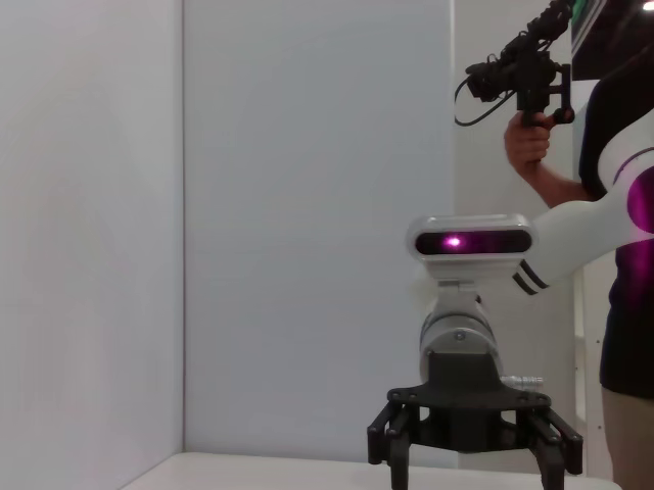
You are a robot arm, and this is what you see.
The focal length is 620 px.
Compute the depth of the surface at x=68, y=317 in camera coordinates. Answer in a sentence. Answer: Its depth is about 663 mm.
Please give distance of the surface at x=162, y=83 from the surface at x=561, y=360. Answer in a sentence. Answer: It's about 1425 mm.
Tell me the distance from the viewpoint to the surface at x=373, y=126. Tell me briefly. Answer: Depth: 881 mm.
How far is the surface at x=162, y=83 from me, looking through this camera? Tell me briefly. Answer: Estimated at 876 mm.
